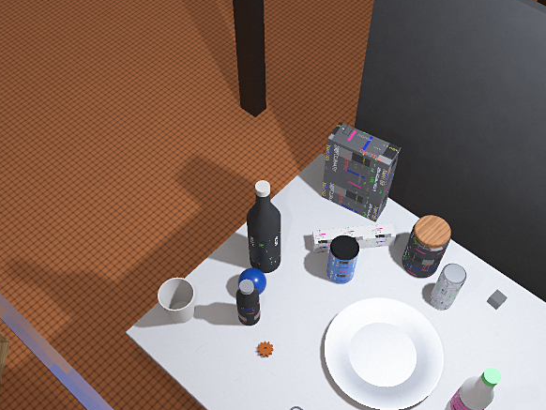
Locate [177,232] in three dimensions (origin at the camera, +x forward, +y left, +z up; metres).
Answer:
(2.411, 0.378, -0.109)

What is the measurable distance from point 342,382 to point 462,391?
25.2 cm

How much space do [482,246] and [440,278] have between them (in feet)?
1.497

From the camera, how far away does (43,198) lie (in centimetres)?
250.9

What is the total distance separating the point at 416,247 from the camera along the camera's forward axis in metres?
1.355

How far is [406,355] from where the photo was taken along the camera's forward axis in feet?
4.370

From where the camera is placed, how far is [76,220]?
244.8cm

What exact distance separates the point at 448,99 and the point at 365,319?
55.7 cm

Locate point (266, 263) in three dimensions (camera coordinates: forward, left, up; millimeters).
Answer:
(1415, 14, -136)

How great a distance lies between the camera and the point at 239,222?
7.986 ft

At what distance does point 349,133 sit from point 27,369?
1443mm

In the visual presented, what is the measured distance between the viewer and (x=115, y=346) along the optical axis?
2.139 m

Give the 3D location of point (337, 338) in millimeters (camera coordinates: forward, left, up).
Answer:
(1346, -144, -298)

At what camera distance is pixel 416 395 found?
126.8cm

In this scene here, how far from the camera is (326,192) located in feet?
5.110

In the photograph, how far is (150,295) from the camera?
7.395 feet
